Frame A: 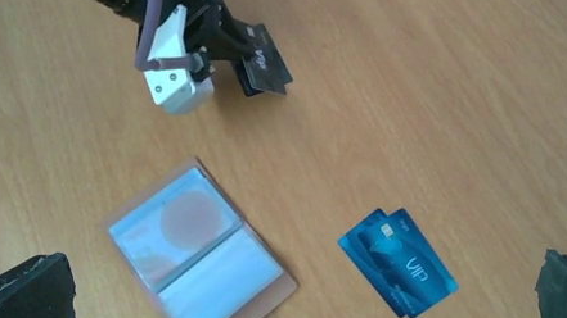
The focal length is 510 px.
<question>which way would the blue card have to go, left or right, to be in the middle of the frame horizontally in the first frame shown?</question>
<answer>left</answer>
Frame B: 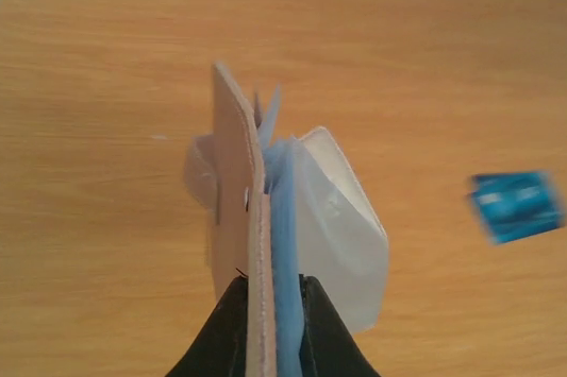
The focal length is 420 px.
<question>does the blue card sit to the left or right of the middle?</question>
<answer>right</answer>
